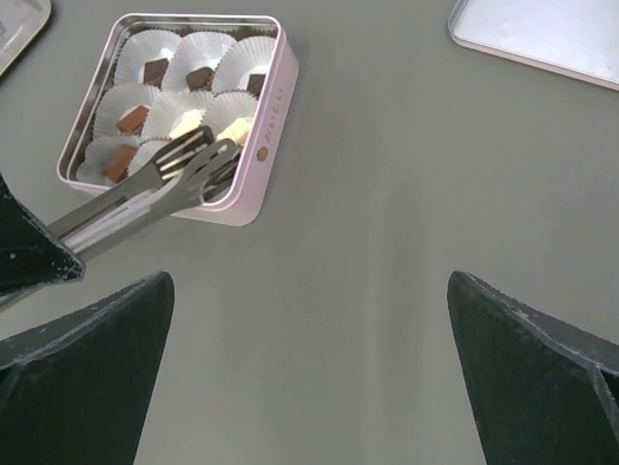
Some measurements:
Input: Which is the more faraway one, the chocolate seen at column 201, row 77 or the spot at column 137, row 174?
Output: The chocolate seen at column 201, row 77.
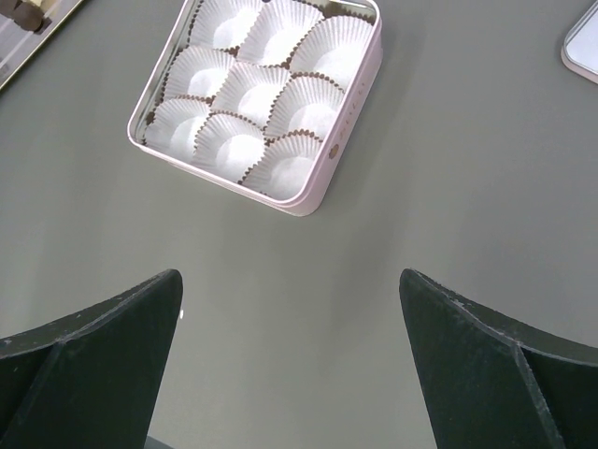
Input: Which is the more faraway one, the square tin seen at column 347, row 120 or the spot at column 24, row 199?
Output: The spot at column 24, row 199.
